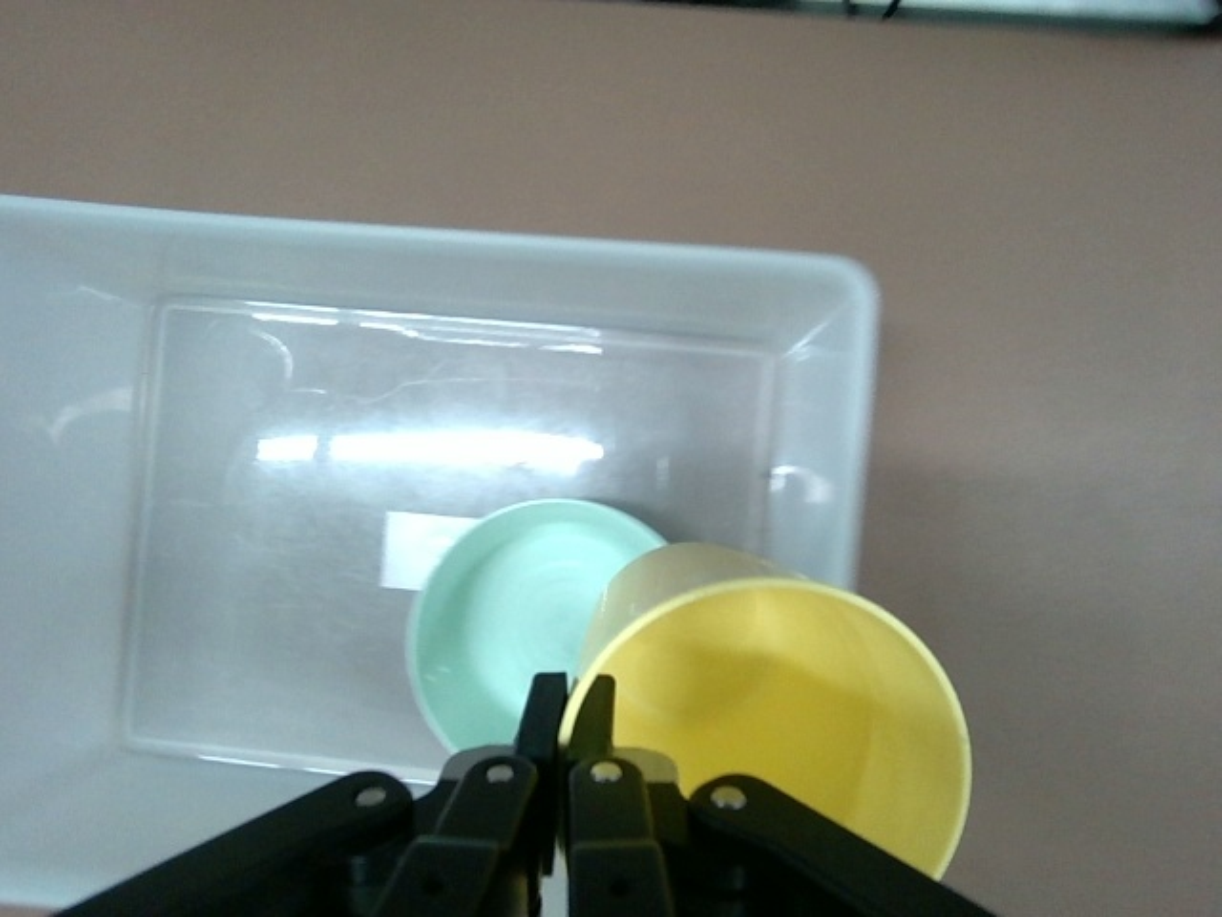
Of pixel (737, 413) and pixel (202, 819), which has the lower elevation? pixel (737, 413)
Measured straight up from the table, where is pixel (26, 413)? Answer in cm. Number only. 5.7
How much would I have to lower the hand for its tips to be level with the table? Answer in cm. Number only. 17.7
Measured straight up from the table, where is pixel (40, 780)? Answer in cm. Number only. 4.1
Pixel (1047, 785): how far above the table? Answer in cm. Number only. 0.0
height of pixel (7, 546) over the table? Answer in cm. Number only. 6.0
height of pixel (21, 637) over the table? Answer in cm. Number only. 5.0
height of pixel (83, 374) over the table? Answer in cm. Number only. 3.4
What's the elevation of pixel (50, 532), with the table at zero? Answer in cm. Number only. 4.2
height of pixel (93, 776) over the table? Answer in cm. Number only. 2.3
